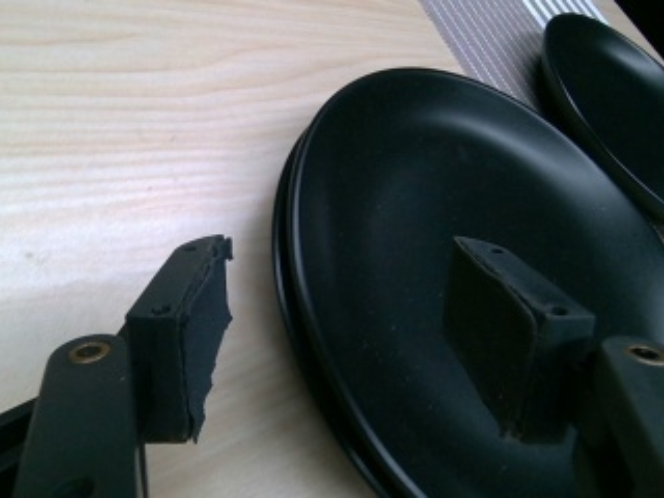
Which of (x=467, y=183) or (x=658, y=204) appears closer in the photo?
(x=467, y=183)

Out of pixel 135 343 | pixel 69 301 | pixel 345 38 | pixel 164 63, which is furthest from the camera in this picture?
pixel 345 38

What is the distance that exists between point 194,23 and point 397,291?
163mm

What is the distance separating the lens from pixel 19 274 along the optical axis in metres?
0.133

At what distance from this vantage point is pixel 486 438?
16.8cm

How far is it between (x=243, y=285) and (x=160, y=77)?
0.102 metres

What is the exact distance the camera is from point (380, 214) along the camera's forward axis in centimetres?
19.6

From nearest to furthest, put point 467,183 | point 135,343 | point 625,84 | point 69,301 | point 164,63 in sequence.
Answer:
1. point 135,343
2. point 69,301
3. point 164,63
4. point 467,183
5. point 625,84

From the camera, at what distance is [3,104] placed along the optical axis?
15.4 cm

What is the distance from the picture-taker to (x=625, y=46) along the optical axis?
408 millimetres

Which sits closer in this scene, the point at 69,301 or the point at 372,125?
the point at 69,301

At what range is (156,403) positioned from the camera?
0.073m

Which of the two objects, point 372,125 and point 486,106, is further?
point 486,106

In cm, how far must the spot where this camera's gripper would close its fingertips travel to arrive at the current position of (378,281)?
6.9

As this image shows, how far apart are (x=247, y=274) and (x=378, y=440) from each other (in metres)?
0.081

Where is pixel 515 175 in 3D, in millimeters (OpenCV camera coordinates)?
(96, -39, 245)

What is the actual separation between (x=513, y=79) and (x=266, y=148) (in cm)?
23.2

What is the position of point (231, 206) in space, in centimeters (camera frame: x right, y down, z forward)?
(-4.1, -1.7, 18.0)

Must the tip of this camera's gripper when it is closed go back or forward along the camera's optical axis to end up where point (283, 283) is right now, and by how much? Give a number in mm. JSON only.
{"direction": "forward", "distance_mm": 29}

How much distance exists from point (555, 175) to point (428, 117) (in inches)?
3.26

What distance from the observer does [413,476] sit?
0.379ft

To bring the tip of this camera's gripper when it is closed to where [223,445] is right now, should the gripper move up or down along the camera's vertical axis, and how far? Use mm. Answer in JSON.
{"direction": "down", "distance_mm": 54}

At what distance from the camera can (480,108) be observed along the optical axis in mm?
237

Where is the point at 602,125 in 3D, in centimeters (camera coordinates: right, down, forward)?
(21.5, -9.8, 37.2)

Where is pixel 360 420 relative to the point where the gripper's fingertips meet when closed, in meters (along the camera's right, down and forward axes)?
(0.005, 0.036, 0.002)

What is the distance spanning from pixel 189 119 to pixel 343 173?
7.1 cm

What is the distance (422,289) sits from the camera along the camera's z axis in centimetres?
19.1
